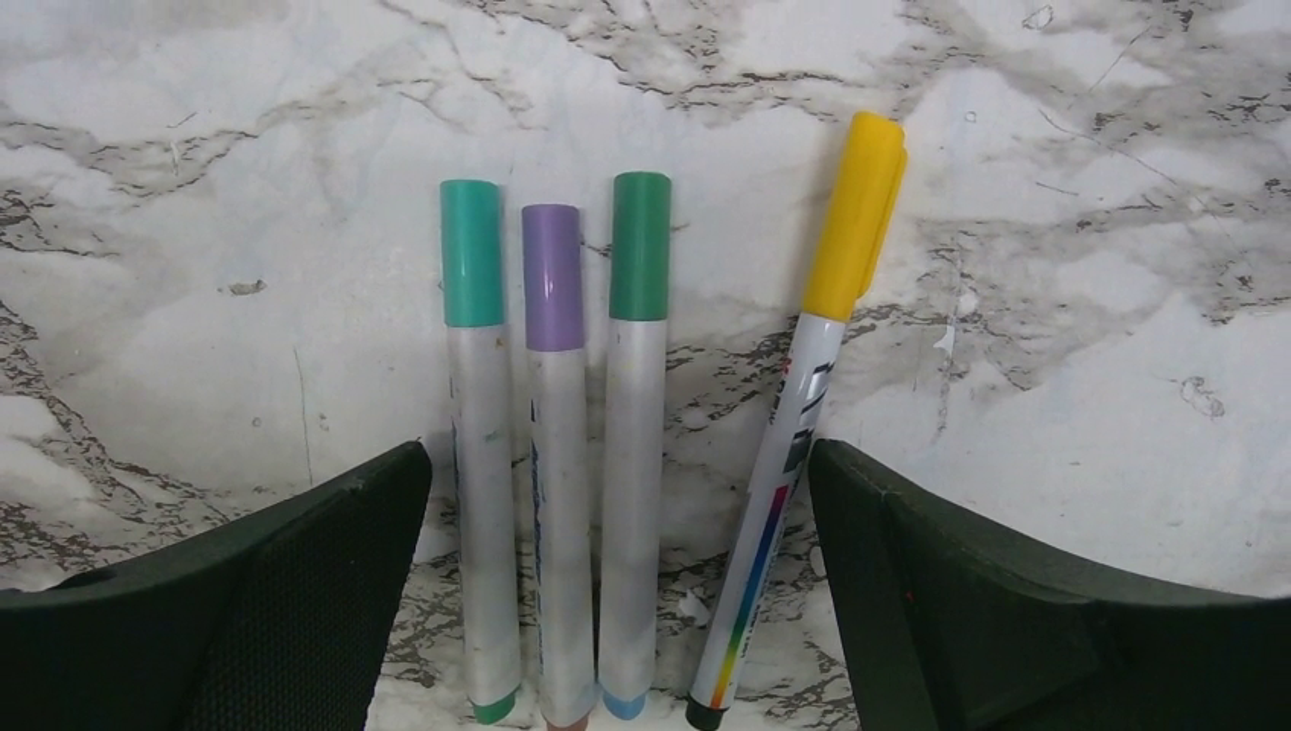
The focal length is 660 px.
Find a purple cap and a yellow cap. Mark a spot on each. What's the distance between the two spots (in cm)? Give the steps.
Purple cap: at (548, 221), depth ≈ 13.7 cm
Yellow cap: at (871, 168), depth ≈ 13.3 cm
Gap in the image plane ≈ 6.6 cm
Depth gap = 13.7 − 13.3 = 0.4 cm
Total distance = √(gap in the image plane² + depth gap²) = √(6.6² + 0.4²) = 6.6 cm
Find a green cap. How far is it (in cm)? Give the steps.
Position in the image: (643, 189)
Edges: (638, 320), (643, 173)
Apparent size = √((643 − 638)² + (320 − 173)²) = 147 px
Actual size ≈ 3.1 cm
Depth = focal length × actual size / apparent size = 660 × 3.1 / 147 = 13.9 cm
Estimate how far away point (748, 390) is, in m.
0.15
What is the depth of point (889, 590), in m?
0.10
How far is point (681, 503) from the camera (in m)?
0.15
